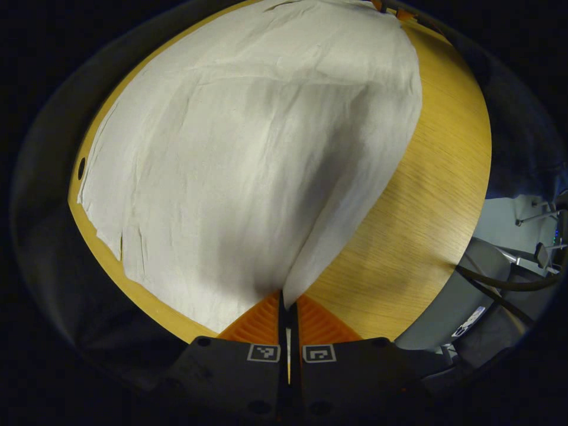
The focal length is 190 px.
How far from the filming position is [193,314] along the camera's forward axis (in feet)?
0.494

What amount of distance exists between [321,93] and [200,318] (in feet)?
0.799

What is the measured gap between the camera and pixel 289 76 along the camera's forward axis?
107 millimetres

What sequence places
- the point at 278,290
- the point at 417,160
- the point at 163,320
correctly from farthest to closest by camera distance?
the point at 163,320, the point at 278,290, the point at 417,160

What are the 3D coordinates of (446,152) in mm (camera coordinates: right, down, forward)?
(111, -49, 88)

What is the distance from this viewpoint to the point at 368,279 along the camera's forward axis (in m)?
0.112

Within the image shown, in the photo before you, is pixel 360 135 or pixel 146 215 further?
pixel 146 215

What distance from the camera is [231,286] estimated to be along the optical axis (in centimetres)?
13.8

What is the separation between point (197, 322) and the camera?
151 mm

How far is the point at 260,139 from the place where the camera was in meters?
0.119

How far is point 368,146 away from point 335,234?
67 millimetres

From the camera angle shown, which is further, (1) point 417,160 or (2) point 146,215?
(2) point 146,215

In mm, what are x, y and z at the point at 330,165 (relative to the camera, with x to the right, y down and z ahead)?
(28, -33, 110)

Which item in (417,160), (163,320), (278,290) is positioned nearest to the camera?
(417,160)

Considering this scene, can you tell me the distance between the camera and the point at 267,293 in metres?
0.132

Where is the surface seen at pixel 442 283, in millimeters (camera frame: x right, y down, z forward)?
(122, 61, 97)

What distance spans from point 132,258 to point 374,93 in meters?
0.300

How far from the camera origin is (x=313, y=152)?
112 mm

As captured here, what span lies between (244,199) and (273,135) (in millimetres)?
53

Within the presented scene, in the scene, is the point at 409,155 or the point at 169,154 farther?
the point at 169,154

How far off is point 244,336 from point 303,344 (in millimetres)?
31

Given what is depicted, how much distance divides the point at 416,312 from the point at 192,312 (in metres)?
0.207

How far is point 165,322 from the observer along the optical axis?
16.8cm
